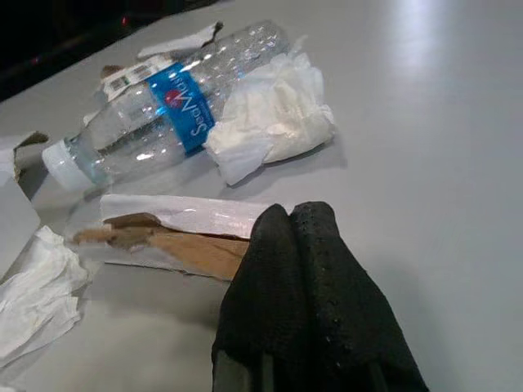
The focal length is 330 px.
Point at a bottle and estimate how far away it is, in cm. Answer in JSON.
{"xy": [144, 132], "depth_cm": 19.7}
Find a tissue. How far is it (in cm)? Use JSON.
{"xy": [276, 118], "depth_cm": 16.3}
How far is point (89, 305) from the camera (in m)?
0.132
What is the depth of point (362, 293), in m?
0.063
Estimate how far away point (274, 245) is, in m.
0.073
